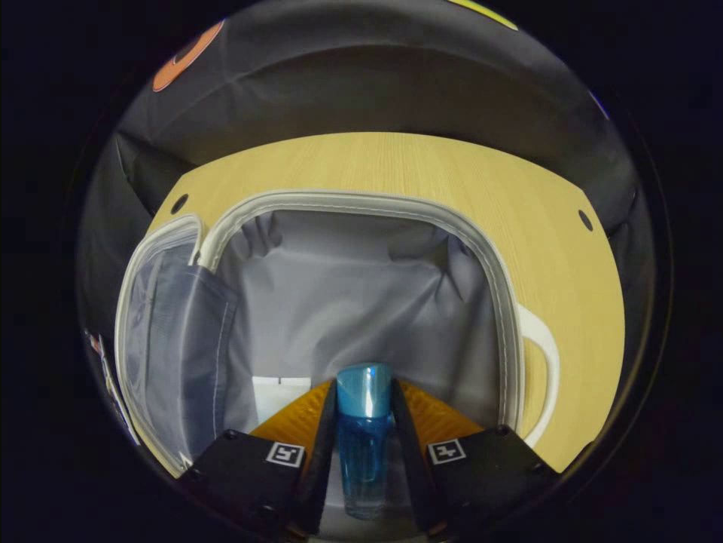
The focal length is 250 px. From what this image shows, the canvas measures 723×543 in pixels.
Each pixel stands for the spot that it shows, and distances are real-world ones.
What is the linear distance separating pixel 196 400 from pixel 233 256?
12.9 cm

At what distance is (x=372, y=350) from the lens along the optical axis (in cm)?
18.0

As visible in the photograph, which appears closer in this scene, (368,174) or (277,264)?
(277,264)

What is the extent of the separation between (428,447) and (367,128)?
0.457 m

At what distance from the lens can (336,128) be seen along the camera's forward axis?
34.9 centimetres

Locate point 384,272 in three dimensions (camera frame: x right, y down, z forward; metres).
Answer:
(0.020, 0.001, 0.205)

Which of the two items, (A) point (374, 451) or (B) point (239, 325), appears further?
(B) point (239, 325)

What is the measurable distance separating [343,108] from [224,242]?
1.058ft

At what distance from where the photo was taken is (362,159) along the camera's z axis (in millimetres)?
311

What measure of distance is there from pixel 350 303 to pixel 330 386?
0.082 m

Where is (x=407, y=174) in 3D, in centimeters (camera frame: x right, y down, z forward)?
(6.0, -14.6, 28.9)

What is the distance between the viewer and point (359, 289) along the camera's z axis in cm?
20.2

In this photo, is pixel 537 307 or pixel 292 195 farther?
pixel 537 307

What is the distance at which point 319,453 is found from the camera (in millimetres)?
65

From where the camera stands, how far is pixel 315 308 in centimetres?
19.5

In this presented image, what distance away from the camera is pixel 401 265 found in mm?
205

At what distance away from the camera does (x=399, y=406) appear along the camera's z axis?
0.107m
